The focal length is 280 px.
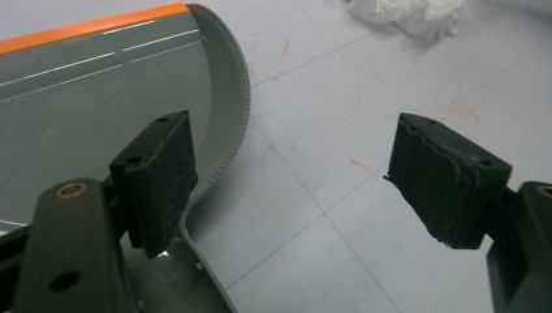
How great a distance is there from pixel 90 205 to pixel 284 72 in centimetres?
15.5

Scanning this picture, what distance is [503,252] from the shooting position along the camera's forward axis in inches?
2.70

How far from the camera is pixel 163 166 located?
0.268 feet

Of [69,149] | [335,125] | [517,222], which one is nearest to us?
[517,222]

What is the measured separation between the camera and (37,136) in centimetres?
14.3

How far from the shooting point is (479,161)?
0.074 metres

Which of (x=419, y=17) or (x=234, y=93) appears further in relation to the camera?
(x=419, y=17)

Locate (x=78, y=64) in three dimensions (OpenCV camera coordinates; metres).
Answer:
(-0.116, -0.054, 0.166)

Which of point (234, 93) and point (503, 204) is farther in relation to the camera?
point (234, 93)

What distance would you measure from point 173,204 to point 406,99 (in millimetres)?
185

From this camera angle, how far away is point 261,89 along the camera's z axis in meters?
0.185

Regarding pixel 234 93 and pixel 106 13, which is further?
pixel 106 13

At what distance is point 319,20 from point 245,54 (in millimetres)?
78

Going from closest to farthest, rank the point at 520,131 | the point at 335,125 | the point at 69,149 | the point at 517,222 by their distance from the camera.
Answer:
the point at 517,222
the point at 69,149
the point at 335,125
the point at 520,131

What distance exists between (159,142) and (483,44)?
305 millimetres

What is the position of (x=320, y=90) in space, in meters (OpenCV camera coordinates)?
(0.032, -0.045, 0.195)

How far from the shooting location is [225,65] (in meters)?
0.180

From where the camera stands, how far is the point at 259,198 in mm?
151

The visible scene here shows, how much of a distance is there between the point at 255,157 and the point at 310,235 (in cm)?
5.3

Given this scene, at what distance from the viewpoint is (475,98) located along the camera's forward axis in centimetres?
22.3

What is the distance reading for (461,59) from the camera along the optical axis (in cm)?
24.3

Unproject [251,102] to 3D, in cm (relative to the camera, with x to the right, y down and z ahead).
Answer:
(-1.4, -3.4, 17.9)

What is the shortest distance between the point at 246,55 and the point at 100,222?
0.160m
